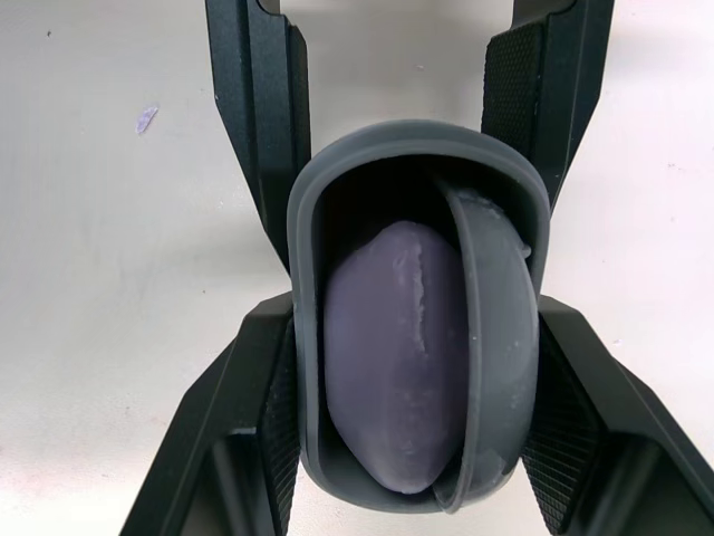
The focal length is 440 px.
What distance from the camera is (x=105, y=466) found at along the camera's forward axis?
144 mm

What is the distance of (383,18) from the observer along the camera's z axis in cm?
15.5

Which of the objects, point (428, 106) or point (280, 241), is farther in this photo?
point (428, 106)

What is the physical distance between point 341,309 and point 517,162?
0.035m

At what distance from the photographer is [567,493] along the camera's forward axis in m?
0.061

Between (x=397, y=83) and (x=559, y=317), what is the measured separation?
11.4 cm

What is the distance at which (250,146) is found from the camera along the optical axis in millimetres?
81

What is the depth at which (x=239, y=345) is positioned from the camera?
66 millimetres

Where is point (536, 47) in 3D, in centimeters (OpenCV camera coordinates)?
(3.3, -4.1, 8.0)

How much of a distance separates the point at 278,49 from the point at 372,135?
0.097 ft

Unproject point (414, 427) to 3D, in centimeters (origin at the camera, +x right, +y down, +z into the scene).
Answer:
(0.8, 2.1, 5.9)

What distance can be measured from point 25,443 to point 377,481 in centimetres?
13.5

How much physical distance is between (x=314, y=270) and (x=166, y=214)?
9.9 centimetres

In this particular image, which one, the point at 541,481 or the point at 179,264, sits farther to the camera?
the point at 179,264

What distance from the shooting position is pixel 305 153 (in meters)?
0.082

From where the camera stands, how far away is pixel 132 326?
0.474 feet

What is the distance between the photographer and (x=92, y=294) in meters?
0.143

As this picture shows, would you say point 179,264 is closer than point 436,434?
No

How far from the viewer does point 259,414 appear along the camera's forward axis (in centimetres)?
5.7

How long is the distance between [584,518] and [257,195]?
7.4 centimetres

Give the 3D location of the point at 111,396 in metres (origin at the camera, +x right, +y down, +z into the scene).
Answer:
(-0.082, 0.042, 0.144)
